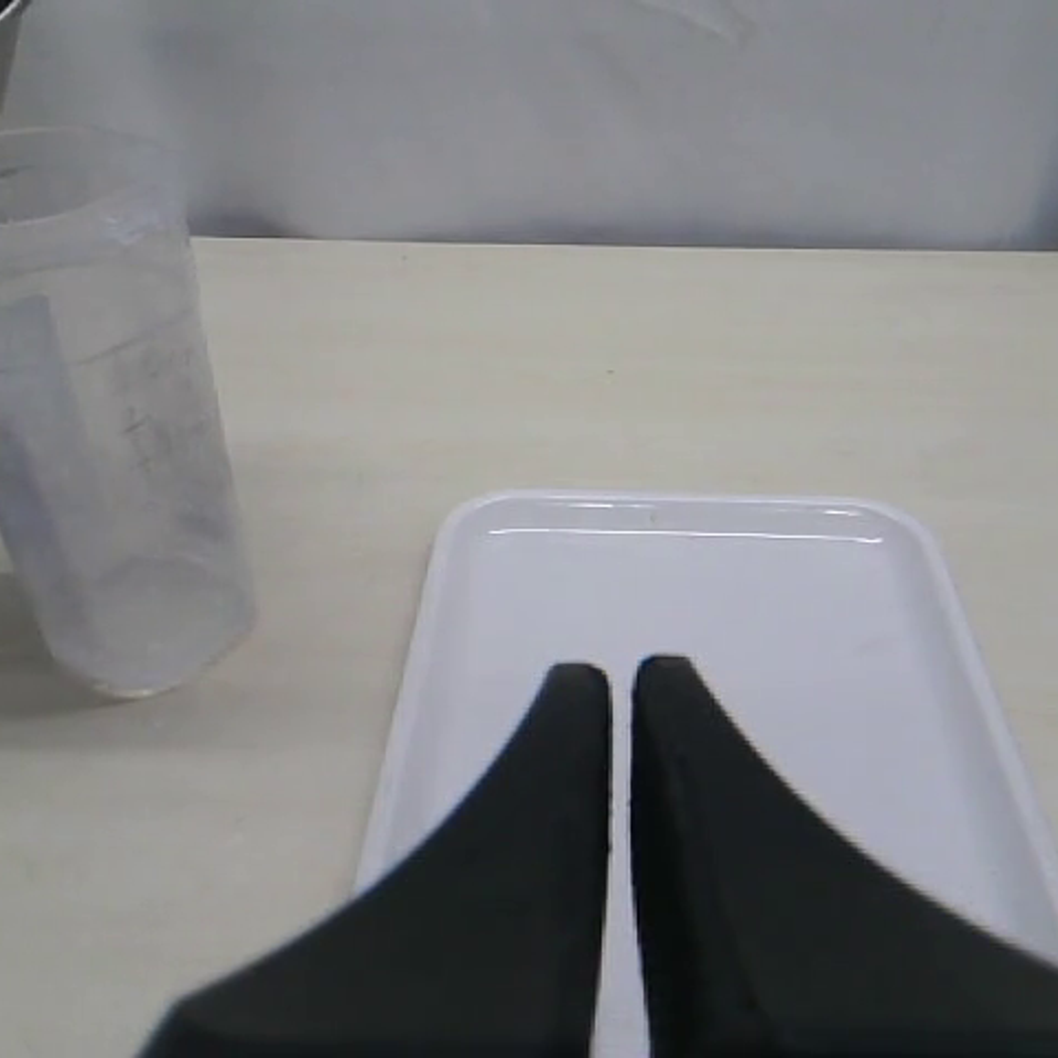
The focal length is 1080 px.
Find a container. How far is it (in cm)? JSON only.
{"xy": [89, 417], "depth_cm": 30.7}
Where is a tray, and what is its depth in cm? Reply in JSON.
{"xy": [761, 574], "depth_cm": 42.7}
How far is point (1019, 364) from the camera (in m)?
0.574
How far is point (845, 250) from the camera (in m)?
0.696
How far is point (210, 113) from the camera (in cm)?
65.7
